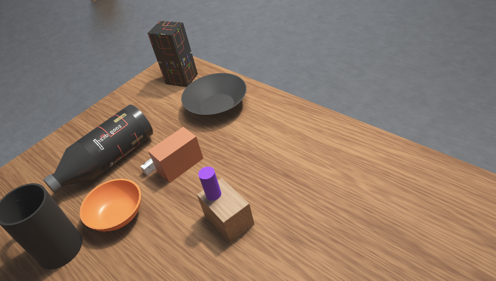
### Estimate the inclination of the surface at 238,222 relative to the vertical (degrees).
0°

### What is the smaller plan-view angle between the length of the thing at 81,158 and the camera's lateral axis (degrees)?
48°

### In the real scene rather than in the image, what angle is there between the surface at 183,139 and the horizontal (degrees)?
0°

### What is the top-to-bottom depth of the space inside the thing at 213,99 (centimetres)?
2.9 cm

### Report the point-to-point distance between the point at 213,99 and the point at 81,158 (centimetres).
26.8 cm

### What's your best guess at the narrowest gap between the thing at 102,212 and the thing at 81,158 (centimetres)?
3.2 cm

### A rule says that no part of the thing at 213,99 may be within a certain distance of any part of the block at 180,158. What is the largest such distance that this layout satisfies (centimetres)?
5.4 cm

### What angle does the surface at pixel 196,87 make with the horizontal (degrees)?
48°

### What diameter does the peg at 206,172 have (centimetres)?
2.2 cm

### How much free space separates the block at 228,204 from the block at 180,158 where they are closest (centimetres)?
9.2 cm

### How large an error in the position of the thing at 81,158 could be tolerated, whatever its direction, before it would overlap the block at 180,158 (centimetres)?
6.0 cm

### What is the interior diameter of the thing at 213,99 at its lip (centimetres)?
11.9 cm

